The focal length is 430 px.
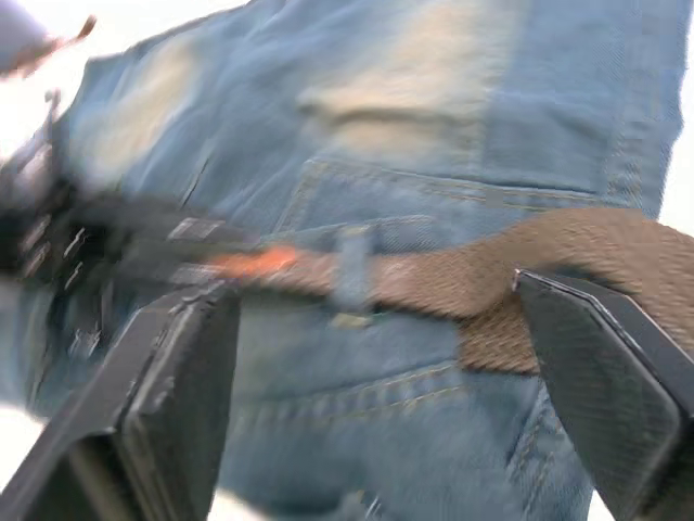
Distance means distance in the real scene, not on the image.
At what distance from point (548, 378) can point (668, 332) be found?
0.026 metres

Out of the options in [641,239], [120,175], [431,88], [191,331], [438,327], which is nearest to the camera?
[191,331]

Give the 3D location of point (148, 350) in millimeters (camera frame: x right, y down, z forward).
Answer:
(-31, 16, 65)

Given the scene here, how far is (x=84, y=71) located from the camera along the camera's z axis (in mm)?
509

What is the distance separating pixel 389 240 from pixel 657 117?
0.109 m

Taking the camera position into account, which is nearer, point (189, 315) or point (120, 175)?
point (189, 315)

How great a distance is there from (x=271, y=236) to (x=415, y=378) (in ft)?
0.333

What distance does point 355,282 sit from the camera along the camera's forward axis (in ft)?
0.537

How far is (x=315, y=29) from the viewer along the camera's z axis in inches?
11.82

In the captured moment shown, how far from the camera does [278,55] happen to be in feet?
1.014

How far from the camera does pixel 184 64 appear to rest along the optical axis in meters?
0.381

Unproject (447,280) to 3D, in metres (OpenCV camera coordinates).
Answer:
(0.036, 0.011, 0.148)

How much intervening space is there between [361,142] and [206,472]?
17.5cm

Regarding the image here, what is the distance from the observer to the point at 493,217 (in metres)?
0.164

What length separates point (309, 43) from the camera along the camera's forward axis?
0.295m

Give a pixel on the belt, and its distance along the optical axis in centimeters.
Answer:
(433, 278), 15.2 centimeters

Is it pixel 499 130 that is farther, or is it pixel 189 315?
pixel 499 130

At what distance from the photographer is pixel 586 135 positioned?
0.163m
